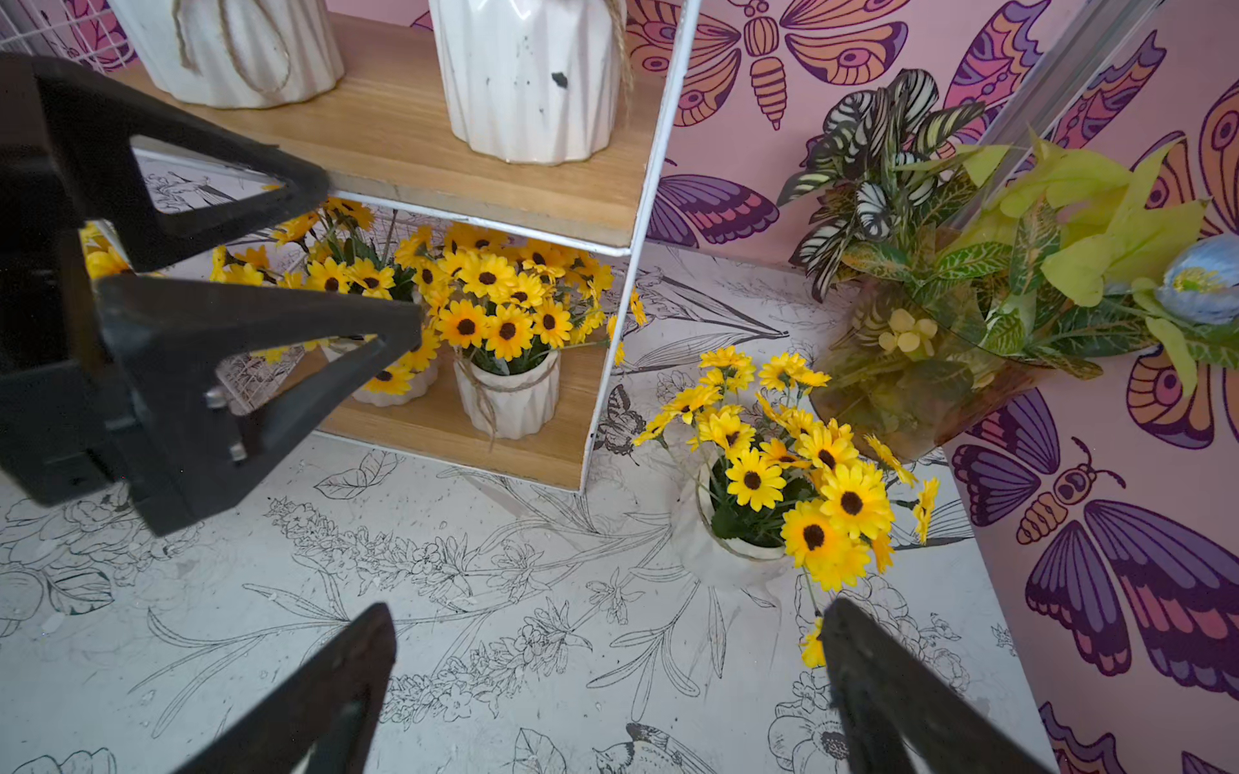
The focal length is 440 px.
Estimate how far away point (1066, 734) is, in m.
0.35
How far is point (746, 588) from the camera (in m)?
0.36
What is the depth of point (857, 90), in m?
0.49
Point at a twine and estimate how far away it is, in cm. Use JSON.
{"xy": [260, 89], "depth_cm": 21.4}
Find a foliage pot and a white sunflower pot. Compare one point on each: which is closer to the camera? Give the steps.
Foliage pot: pixel (510, 404), depth ≈ 35.6 cm
White sunflower pot: pixel (531, 62), depth ≈ 18.4 cm
Compare the depths: 18.4 < 35.6
Closer: white sunflower pot
